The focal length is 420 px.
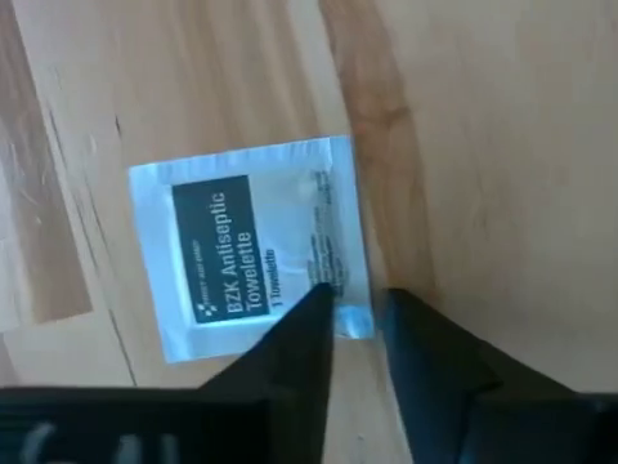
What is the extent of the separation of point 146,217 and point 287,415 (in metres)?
0.09

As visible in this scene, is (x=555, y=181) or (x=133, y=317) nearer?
(x=555, y=181)

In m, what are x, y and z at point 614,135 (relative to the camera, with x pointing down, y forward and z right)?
(-0.019, 0.078, 0.060)

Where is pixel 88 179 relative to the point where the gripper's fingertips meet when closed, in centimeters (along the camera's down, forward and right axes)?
(-3.4, 0.3, -7.3)

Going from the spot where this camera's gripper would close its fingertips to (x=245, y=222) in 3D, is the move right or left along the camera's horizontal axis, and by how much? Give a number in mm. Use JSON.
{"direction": "left", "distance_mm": 30}

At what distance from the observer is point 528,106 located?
0.08 meters

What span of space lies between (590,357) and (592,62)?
0.189 feet

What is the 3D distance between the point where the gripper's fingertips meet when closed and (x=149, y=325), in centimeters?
5.7

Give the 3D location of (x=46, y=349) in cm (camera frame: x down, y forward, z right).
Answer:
(3.4, 12.1, -7.4)

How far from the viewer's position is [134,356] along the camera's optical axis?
0.371 ft

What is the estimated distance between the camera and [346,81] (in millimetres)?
92

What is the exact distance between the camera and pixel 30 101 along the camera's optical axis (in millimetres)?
115

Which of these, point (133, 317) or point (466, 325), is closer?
point (466, 325)

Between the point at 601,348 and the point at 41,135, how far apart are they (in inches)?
5.61

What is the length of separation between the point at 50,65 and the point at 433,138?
10.0 cm

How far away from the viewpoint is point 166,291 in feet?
0.35

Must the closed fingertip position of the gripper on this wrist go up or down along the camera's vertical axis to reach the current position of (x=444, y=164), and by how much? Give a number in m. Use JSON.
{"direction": "up", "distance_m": 0.034}

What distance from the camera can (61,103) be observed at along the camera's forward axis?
11.2 cm

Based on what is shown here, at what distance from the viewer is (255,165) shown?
0.10 metres

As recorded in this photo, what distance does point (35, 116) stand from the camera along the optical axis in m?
0.12

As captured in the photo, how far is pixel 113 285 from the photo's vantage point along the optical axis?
0.370ft

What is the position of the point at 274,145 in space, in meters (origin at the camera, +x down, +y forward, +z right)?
(-0.020, 0.097, -0.008)

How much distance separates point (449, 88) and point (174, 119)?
0.213ft

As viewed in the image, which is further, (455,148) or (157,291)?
(157,291)
